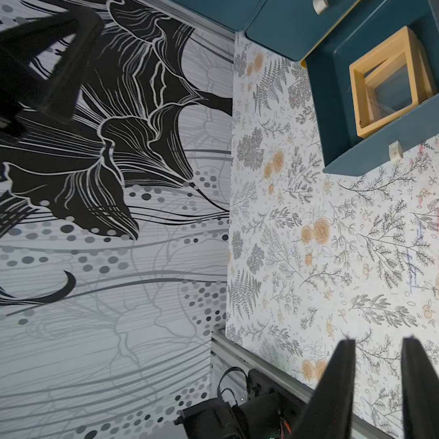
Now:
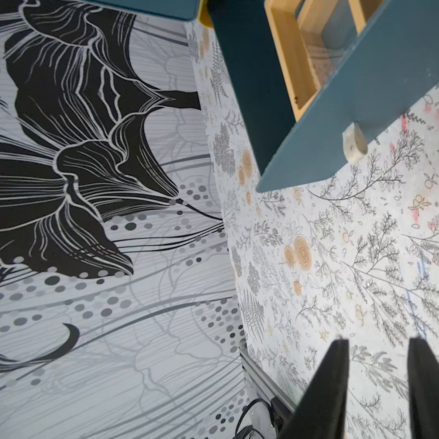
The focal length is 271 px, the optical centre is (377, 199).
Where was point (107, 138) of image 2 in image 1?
[147, 118]
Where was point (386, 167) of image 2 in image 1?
[405, 172]
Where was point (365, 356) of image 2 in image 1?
[365, 302]
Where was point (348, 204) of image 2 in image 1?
[371, 194]
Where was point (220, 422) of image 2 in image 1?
[178, 404]
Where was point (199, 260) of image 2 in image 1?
[196, 241]
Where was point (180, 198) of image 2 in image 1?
[193, 182]
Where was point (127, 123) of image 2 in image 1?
[166, 109]
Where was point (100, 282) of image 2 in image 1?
[107, 240]
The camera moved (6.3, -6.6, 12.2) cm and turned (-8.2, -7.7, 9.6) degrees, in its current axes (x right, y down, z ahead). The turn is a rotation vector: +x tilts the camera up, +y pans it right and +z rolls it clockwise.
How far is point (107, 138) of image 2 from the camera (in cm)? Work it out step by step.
In image 1: (147, 118)
Lens distortion: small, but non-square pixels can throw off triangulation
Estimated depth ≈ 52.1 cm
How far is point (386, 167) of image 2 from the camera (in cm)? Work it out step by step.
In image 1: (405, 172)
Lens distortion: small
Corrected for the turn = (405, 172) rotated by (8.2, 7.7, -9.6) degrees = (435, 123)
Parallax in x = 435 − 386 = 49 px
Pixels from centre = 435 − 377 = 58 px
Depth = (focal length × move right − pixels from centre × move ahead) / parallax = (271 × 6.3 − 58 × 12.2) / 49 = (1707.3 − 707.6) / 49 = 999.7 / 49 = 20.4 cm
